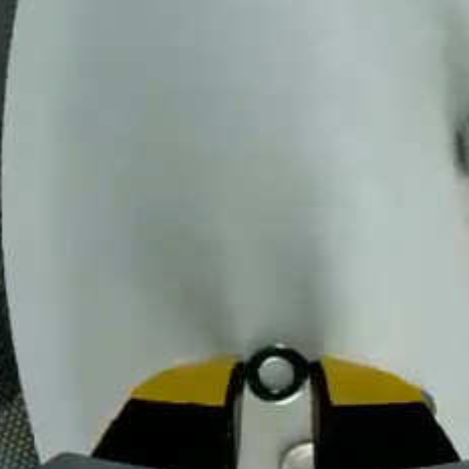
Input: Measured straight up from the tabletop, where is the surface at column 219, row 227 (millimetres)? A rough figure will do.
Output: Approx. 0 millimeters.
